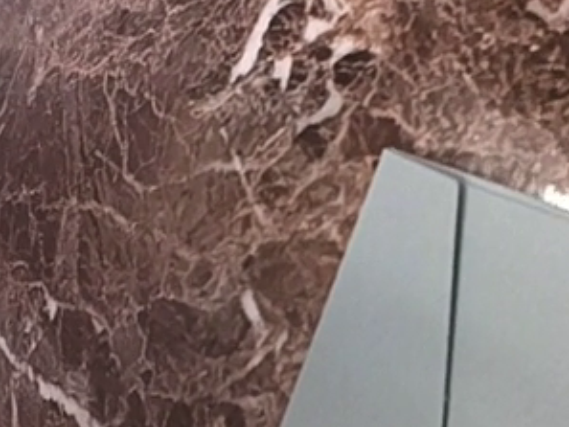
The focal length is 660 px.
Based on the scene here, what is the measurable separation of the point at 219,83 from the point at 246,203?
0.033 metres

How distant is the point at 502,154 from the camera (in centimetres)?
9.2

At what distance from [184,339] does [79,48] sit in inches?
4.86

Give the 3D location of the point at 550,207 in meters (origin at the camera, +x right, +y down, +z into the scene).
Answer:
(0.036, -0.001, 0.085)

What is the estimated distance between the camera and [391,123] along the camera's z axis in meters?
0.109

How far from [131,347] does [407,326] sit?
81 millimetres

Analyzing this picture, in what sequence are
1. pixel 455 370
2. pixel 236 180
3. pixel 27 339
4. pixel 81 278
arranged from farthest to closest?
pixel 27 339 > pixel 81 278 > pixel 236 180 > pixel 455 370

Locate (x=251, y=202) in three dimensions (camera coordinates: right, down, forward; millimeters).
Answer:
(-6, -2, 131)

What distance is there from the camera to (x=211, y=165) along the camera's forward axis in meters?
0.144

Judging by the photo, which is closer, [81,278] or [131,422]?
[131,422]

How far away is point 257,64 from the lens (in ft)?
0.456

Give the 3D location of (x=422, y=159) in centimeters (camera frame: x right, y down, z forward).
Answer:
(2.2, -0.9, 10.3)

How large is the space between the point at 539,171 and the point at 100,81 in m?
0.147

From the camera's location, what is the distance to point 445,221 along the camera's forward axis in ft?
0.318

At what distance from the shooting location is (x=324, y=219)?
4.56 inches

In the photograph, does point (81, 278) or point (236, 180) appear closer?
point (236, 180)

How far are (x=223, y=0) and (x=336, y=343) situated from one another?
0.297 ft

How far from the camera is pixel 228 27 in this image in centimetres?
15.0

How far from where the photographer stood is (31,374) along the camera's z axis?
19.7 cm

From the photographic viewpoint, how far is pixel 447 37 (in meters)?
0.104

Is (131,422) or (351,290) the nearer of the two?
(351,290)

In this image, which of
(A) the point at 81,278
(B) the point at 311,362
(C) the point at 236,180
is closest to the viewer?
(B) the point at 311,362

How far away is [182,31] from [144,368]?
0.278 ft
